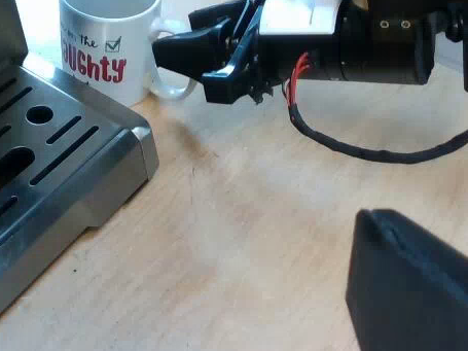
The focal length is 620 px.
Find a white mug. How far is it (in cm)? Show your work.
Position in the image: (112, 22)
Opposite edges: (61, 41), (186, 26)
Size in pixels = √((186 - 61)² + (41 - 26)²) = 126 px
Physical size ≈ 10.1 cm
Depth = focal length × physical size / size in pixels = 620 × 10.1 / 126 = 49.7 cm
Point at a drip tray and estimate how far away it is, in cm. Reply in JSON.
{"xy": [25, 164], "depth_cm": 40.7}
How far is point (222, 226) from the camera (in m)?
0.448
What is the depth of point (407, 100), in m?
0.561
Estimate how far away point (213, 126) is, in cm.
52.0
